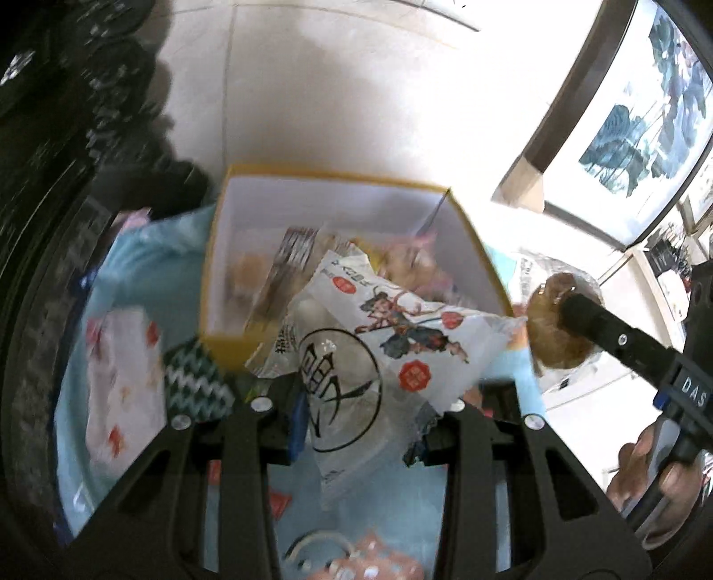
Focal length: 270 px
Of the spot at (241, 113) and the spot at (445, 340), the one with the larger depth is the spot at (241, 113).
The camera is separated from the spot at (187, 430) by 2.4 in.
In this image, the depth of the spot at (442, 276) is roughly 12.7 in.
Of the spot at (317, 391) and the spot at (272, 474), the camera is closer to the spot at (317, 391).
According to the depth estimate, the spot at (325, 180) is 13.5 in from the camera.
